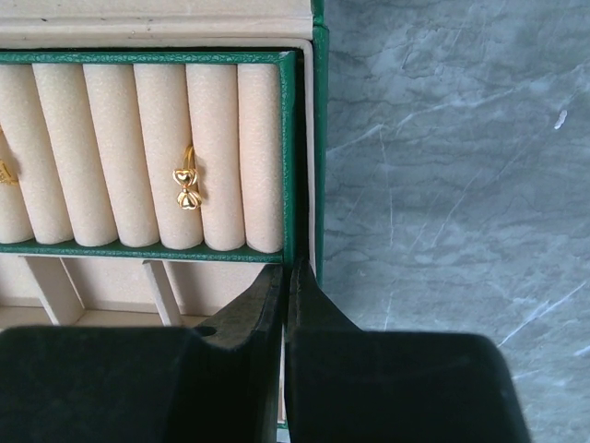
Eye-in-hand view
1. Is the spot at pixel <536, 233> less than 10 centimetres out from the lens? Return a boolean.
False
2. Please report the distance between the lens and the spot at pixel <469, 137>. Measure in centimeters. Reply in plain English.
The spot at pixel <469, 137> lies at roughly 17.6 centimetres from the camera.
3. Depth-wise, the spot at pixel <93, 210> or the spot at pixel <89, 263>: which comes first? Reply in plain English.
The spot at pixel <93, 210> and the spot at pixel <89, 263> differ in depth, and the closer of them is the spot at pixel <93, 210>.
4. Work out how far the spot at pixel <337, 87> is from the camera's viewpoint. Measure in centimeters. Reply in plain English.
The spot at pixel <337, 87> appears at a camera distance of 17.1 centimetres.
5. In this image, is the spot at pixel <420, 41> over 25 centimetres away from the camera? Return a boolean.
False
